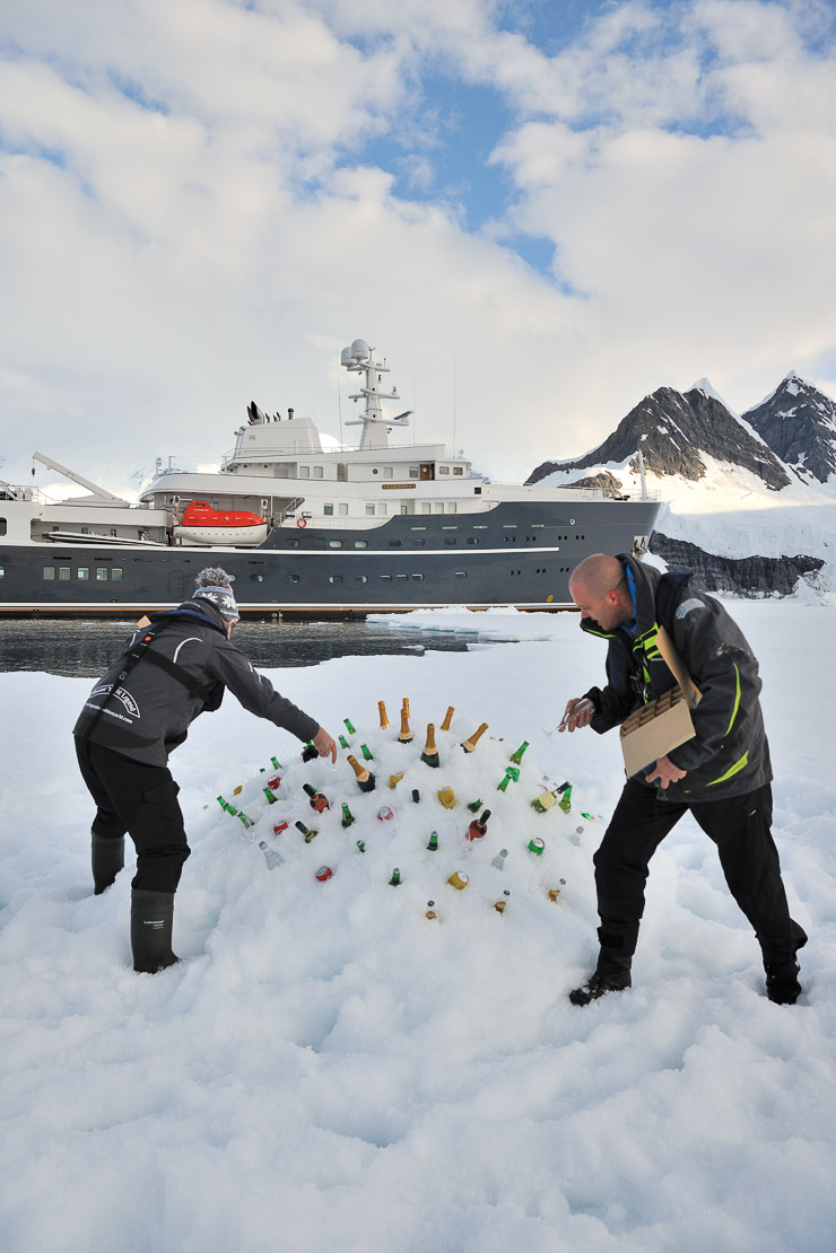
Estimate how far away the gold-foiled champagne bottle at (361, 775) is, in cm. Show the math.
Edges: (351, 754), (367, 792)
Actual size ≈ 20.6 cm
Size in the image = √((367 - 351)² + (792 - 754)²) = 41 px
Focal length ≈ 650 px
Distance = focal length × actual size / size in the image = 650 × 20.6 / 41 = 326.6 cm
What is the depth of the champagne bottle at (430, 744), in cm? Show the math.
Edges: (429, 723), (435, 767)
Actual size ≈ 23.0 cm
Size in the image = √((435 - 429)² + (767 - 723)²) = 44 px
Distance = focal length × actual size / size in the image = 650 × 23.0 / 44 = 339.8 cm
